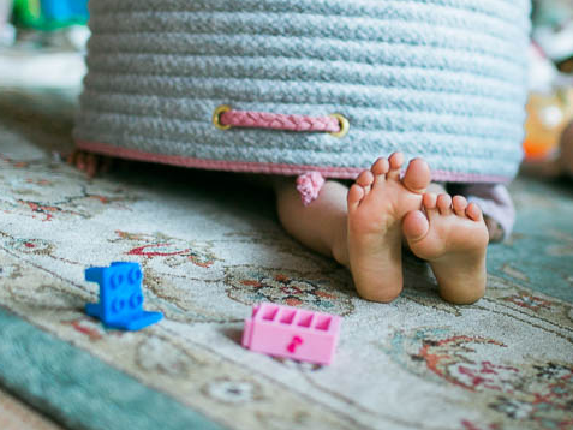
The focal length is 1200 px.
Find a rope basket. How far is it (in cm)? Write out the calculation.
Location: (305, 24)
Edge pixels: (89, 6), (525, 42)
Apparent size = √((525 − 89)² + (42 − 6)²) = 437 px
Real size ≈ 43.2 cm
Depth = focal length × real size / apparent size = 1200 × 43.2 / 437 = 118.6 cm
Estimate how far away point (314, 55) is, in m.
1.17
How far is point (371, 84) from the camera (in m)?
1.18
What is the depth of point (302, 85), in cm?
116.7
